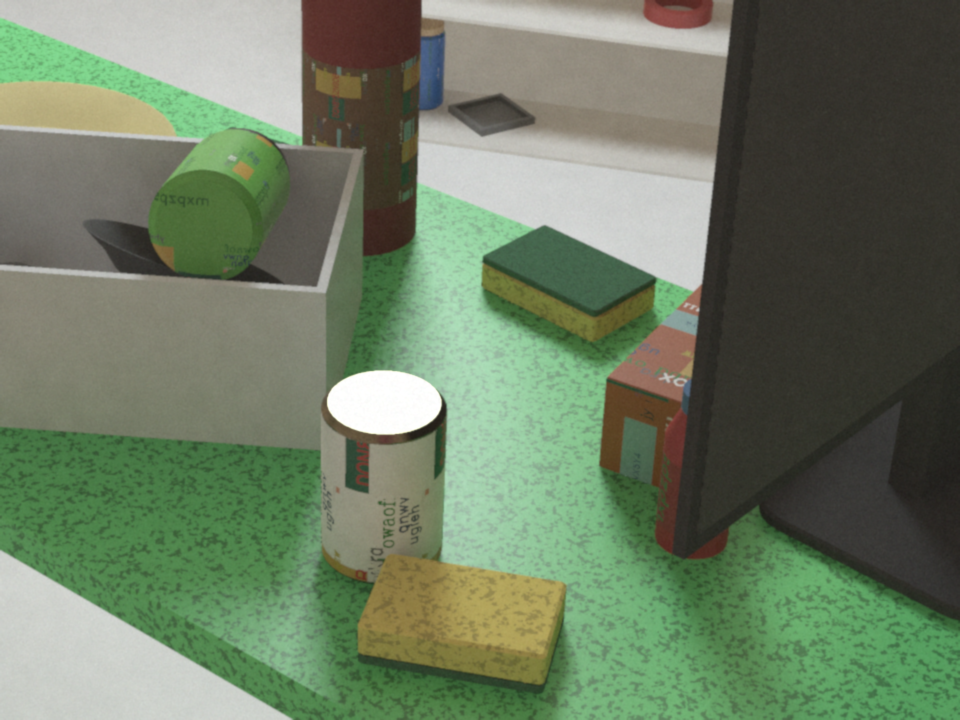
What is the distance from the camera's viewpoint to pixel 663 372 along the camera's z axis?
4.391 feet

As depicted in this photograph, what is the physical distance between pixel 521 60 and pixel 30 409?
2.423 m

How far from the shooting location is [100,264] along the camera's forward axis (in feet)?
5.038

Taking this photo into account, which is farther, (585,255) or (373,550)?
(585,255)

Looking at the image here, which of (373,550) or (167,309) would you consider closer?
(373,550)

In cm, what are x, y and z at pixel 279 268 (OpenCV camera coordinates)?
(-14.6, -6.7, 152.6)

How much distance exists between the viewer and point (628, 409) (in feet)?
4.377

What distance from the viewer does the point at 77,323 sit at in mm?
1334

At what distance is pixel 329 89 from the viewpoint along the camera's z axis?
1522mm

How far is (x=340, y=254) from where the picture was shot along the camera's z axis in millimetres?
1376

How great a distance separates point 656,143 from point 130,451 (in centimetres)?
217.0

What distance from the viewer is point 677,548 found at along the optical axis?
1087 millimetres

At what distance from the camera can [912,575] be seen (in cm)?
126.8

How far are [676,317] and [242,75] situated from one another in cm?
231.7

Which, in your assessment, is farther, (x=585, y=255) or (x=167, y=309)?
(x=585, y=255)

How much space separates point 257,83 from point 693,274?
3.018ft

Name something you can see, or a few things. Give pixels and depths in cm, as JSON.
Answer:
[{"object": "can", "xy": [381, 472], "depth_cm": 120.7}]

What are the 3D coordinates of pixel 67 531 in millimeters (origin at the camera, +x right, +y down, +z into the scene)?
(-254, 105, 1289)
